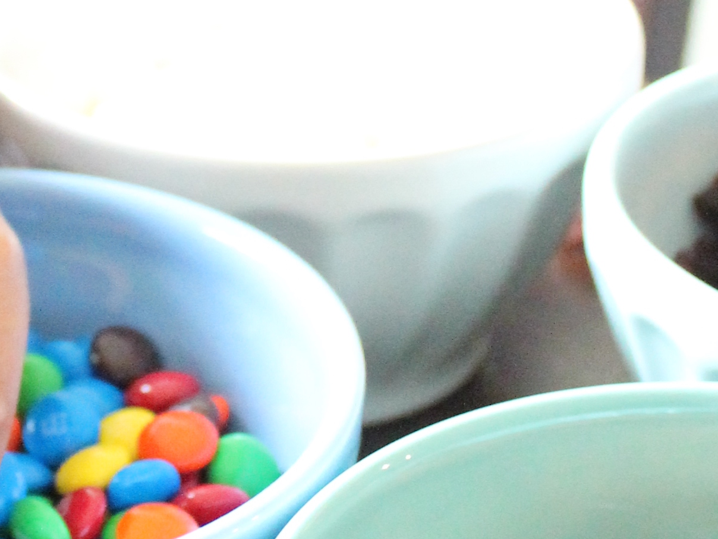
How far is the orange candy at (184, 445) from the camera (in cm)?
49.9
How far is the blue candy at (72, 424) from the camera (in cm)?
51.3
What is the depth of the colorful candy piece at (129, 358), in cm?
54.6
